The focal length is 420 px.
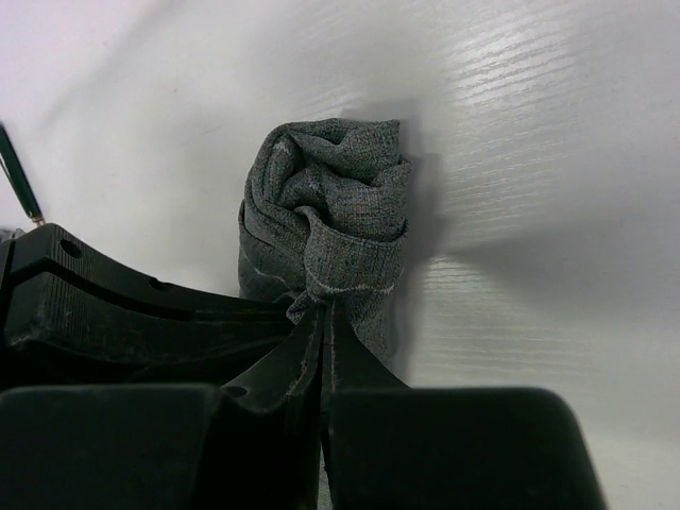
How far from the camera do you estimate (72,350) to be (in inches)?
4.27

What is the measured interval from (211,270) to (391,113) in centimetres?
15.1

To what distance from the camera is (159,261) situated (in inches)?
11.01

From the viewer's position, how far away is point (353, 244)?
0.442 ft

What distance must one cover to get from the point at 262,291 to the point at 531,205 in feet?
0.373

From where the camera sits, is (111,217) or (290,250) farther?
(111,217)

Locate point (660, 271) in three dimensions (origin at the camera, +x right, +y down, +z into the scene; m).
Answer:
(0.089, 0.004, 0.116)

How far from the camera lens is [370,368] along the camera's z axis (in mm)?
88

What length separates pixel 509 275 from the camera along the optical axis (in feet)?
0.468

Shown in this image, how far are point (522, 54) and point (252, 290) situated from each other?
0.137 metres

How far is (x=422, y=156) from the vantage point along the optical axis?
0.474 ft

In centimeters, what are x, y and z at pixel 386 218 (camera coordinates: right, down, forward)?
(1.4, -1.3, 13.6)

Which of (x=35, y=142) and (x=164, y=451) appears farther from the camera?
(x=35, y=142)

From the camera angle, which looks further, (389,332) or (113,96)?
(113,96)

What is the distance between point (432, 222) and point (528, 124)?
45 mm

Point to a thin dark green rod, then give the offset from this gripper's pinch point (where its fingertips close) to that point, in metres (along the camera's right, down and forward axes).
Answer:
(18, 173), offset (-0.262, -0.089, 0.194)

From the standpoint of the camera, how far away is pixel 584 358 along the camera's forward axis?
138 mm

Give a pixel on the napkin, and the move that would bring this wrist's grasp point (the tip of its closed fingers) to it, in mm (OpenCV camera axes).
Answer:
[332,207], offset (2, -36, -9)

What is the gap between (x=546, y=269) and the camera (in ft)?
0.441
